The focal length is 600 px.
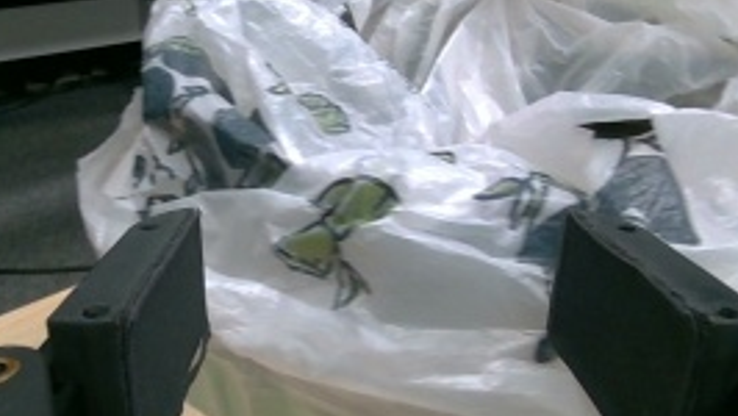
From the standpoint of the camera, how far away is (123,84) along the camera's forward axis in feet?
7.408

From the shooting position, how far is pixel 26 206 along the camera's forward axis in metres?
1.555

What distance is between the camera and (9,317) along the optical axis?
41.7cm

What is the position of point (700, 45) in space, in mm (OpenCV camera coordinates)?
(115, -57, 218)

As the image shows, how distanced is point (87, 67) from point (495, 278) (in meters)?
2.403

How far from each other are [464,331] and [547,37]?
15.4 cm

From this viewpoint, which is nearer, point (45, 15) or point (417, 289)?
point (417, 289)

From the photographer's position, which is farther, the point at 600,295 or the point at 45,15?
the point at 45,15

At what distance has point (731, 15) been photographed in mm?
214

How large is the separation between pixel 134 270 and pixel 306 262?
0.196 feet

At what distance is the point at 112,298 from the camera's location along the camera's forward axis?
69mm

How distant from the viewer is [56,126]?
193.1 cm

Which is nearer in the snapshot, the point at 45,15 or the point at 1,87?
the point at 45,15

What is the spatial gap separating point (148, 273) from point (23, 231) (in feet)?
5.358

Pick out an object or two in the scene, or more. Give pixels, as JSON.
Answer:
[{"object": "bag", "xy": [464, 98]}]

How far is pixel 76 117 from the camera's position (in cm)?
199.5

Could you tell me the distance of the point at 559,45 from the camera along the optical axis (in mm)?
234

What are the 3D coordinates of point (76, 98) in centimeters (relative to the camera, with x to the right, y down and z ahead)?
(-105.7, -39.5, 211.1)
